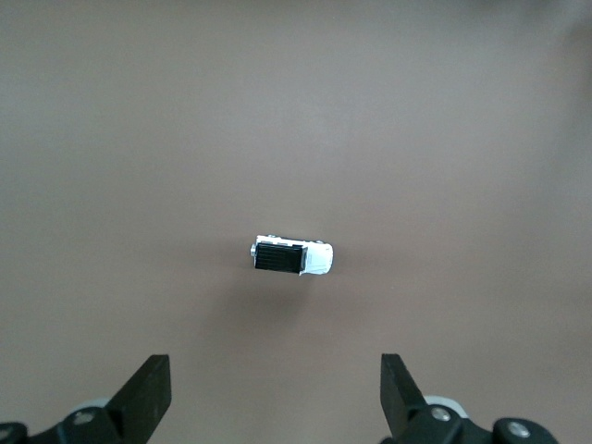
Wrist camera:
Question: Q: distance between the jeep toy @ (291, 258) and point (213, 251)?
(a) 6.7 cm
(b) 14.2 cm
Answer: b

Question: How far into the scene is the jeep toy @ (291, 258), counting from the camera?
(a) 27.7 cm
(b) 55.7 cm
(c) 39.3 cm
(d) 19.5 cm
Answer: b

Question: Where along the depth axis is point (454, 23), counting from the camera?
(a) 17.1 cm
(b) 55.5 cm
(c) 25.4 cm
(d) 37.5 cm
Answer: b

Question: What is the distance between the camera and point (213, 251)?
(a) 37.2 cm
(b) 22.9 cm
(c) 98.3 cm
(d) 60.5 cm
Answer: d

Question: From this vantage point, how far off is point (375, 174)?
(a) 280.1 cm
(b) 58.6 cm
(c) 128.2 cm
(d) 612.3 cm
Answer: b

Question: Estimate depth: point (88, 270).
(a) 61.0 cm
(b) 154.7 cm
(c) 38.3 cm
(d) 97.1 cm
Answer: a

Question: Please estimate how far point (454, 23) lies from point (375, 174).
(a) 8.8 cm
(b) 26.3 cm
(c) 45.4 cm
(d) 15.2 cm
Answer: b

